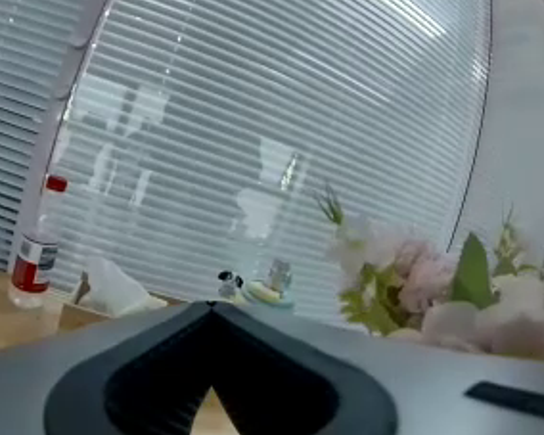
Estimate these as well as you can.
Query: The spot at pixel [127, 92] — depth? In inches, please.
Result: The spot at pixel [127, 92] sits about 17.3in away.
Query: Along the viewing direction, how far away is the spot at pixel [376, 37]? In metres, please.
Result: I'd estimate 0.607m.
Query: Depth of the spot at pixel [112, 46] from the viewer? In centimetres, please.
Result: Around 40.4cm.
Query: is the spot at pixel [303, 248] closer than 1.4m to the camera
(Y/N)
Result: Y.
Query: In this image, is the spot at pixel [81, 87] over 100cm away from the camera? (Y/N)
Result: N.
